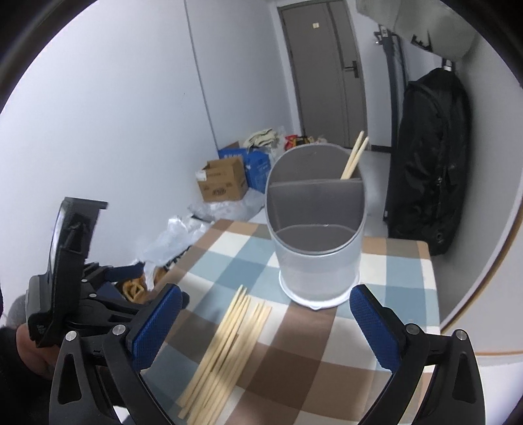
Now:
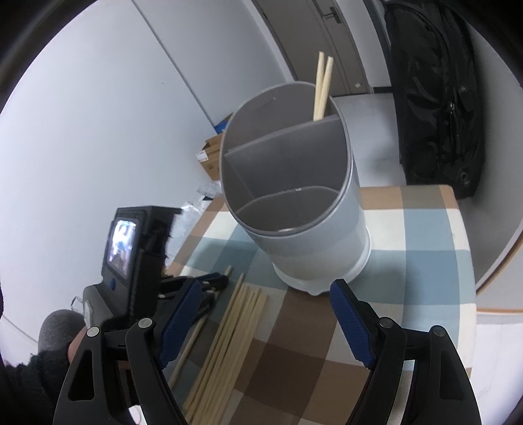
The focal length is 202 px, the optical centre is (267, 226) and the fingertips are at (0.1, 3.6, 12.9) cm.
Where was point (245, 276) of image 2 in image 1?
[249, 289]
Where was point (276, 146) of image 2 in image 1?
[310, 190]
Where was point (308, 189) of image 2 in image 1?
[332, 226]
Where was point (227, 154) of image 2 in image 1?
[271, 186]
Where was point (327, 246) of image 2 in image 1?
[336, 269]
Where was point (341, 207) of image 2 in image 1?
[353, 242]
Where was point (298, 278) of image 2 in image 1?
[304, 293]
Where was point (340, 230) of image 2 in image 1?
[346, 260]
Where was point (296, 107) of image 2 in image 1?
[330, 164]
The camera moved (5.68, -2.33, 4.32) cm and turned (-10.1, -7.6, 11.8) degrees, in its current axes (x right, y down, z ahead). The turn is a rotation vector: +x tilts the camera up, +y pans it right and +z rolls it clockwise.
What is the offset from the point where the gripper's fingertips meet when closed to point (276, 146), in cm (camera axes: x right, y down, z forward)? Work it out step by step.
In image 1: (310, 190)
Lens distortion: small
Without the rotation = (310, 190) rotated by (10.1, 7.6, -11.8) degrees = (329, 138)
Parallax in x = 329 - 276 = 53 px
Pixels from centre = 329 - 267 = 62 px
Depth = (focal length * move right - pixels from centre * move ahead) / parallax = (202 * 5.68 - 62 * 4.32) / 53 = (1147.36 - 267.84) / 53 = 879.52 / 53 = 16.6 cm
Right of the camera ~ 0.8 cm
Down from the camera ~ -7.0 cm
From the fingertips = (right, down, depth) - fingertips = (0.8, -7.0, 16.6) - (0.1, 3.6, 12.9) = (0.7, -10.6, 3.7) cm
Is that point where the fingertips would close? no
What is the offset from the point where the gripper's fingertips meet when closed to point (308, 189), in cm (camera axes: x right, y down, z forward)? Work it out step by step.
In image 1: (332, 226)
Lens distortion: small
Without the rotation = (332, 226) rotated by (10.1, 7.6, -11.8) degrees = (359, 172)
Parallax in x = 359 - 308 = 51 px
Pixels from centre = 359 - 267 = 92 px
Depth = (focal length * move right - pixels from centre * move ahead) / parallax = (202 * 5.68 - 92 * 4.32) / 51 = (1147.36 - 397.44) / 51 = 749.92 / 51 = 14.7 cm
Right of the camera = (x - centre x) * depth / focal length = (308 - 267) * 14.7 / 202 = 3.0 cm
Down from the camera = (y - centre y) * depth / focal length = (189 - 226) * 14.7 / 202 = -2.7 cm
From the fingertips = (right, down, depth) - fingertips = (3.0, -2.7, 14.7) - (0.1, 3.6, 12.9) = (2.9, -6.3, 1.8) cm
Is that point where the fingertips would close? no
